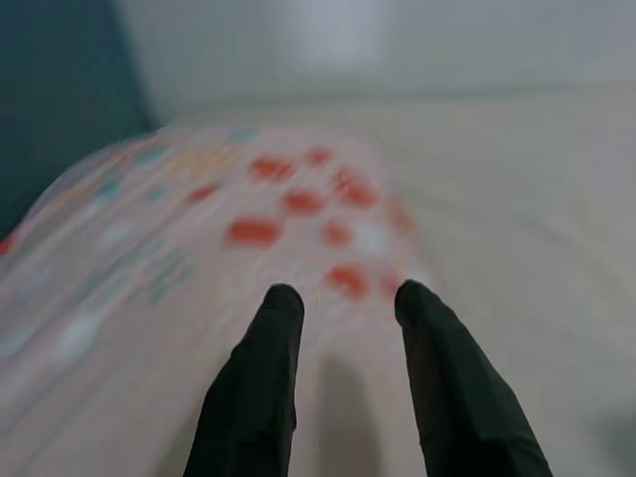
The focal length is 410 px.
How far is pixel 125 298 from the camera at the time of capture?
18.6 cm

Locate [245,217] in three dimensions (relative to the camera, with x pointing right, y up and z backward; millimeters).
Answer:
(-44, 12, -240)

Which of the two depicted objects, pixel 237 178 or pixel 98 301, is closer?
pixel 98 301

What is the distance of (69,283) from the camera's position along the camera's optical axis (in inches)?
7.95

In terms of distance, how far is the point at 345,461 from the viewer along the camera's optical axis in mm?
125

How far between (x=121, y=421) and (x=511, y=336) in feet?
1.056

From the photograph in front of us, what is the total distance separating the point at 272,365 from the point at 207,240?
0.514 ft

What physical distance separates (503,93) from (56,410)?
923mm

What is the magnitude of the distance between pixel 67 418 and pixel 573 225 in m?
0.517

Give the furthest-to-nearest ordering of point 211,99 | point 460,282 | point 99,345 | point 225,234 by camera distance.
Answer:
point 211,99, point 460,282, point 225,234, point 99,345

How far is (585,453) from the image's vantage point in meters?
0.277

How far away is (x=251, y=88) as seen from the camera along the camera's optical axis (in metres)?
0.798

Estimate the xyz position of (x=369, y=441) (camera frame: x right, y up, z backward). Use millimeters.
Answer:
(16, -66, -131)

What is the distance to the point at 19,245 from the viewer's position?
25.1cm

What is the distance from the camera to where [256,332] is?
0.271 ft

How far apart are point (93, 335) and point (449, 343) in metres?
0.153

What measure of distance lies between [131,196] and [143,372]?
0.148 m

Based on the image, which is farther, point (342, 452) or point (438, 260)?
point (438, 260)

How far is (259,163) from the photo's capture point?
29.9cm

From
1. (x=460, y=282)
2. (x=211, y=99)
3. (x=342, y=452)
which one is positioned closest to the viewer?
(x=342, y=452)

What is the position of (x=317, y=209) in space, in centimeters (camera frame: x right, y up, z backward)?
(-0.2, 1.8, -26.0)

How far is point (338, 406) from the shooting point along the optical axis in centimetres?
14.1

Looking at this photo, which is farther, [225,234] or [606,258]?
[606,258]
